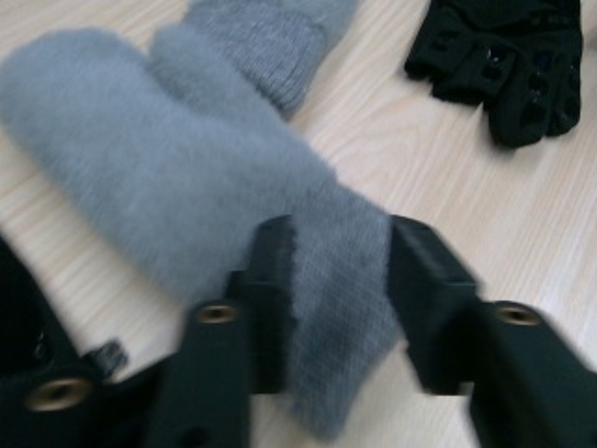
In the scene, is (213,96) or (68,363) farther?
(213,96)

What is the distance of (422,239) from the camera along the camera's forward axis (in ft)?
0.303

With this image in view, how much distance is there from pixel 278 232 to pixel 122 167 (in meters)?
0.088

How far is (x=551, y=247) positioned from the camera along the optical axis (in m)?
0.184

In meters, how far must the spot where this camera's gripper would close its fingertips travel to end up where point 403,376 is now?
0.072

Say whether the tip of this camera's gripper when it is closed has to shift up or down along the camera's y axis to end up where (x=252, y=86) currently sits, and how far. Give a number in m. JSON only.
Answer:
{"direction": "up", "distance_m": 0.072}

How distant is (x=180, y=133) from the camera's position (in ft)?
0.537

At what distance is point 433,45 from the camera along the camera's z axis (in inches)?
9.50

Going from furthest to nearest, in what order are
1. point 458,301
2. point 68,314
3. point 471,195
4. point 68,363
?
point 471,195 → point 68,314 → point 68,363 → point 458,301

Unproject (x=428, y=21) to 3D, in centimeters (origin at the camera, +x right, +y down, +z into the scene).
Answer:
(8.1, -12.7, 25.1)

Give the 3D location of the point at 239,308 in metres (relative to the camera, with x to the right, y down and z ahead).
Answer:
(-0.010, 0.015, 0.071)

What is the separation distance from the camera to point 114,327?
162 millimetres

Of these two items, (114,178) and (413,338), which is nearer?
(413,338)

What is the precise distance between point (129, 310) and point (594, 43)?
1.043 feet

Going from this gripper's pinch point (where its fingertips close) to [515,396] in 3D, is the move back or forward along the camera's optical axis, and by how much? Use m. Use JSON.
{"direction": "back", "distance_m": 0.058}

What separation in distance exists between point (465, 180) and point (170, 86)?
0.483 feet

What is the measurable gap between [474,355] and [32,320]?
0.154 m

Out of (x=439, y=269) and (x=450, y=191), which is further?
(x=450, y=191)

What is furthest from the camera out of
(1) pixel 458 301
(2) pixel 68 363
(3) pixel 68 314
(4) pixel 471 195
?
(4) pixel 471 195

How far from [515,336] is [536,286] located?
13.2 cm

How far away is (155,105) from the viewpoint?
171mm

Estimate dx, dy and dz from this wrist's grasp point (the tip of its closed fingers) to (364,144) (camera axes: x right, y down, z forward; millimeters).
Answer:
(23, -49, 100)

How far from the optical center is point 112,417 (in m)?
0.060

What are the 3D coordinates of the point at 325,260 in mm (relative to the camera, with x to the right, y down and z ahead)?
(10, 13, 148)

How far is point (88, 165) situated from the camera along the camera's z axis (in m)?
0.159

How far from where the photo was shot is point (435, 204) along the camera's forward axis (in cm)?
19.5

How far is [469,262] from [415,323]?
10.9 centimetres
